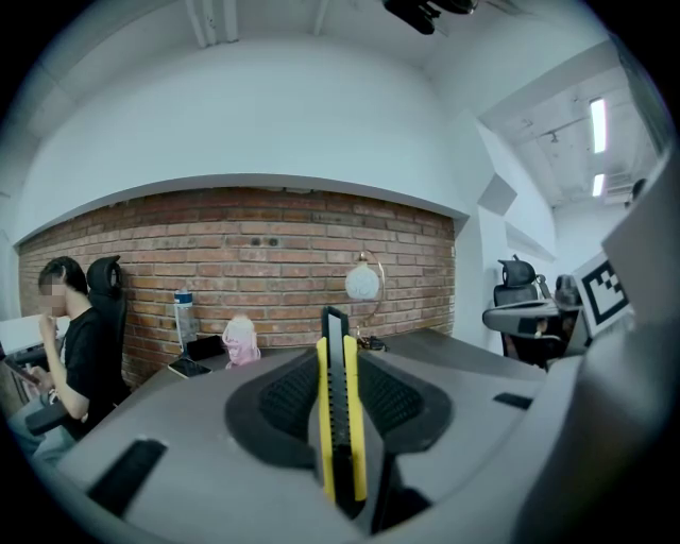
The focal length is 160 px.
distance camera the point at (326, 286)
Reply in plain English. From the lens, the point at (326, 286) is about 67.9 centimeters away.
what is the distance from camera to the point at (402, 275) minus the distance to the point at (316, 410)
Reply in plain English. The offset in depth of the point at (402, 275) relative to the point at (316, 410) is 48.7 centimeters.
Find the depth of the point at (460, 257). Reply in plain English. The point at (460, 257) sits 86.4 centimeters from the camera.
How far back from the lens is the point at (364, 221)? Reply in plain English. The distance between the lens and the point at (364, 221) is 73.1 centimeters.
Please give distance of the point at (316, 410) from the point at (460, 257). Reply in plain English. Between the point at (316, 410) and the point at (460, 257), the distance is 107.9 centimeters.
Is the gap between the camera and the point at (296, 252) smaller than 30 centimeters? No
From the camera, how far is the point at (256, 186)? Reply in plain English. The camera depth at the point at (256, 186) is 57.1 centimeters.
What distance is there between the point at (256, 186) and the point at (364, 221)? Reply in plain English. distance from the point at (256, 186) to the point at (364, 221) is roughly 50.3 centimeters
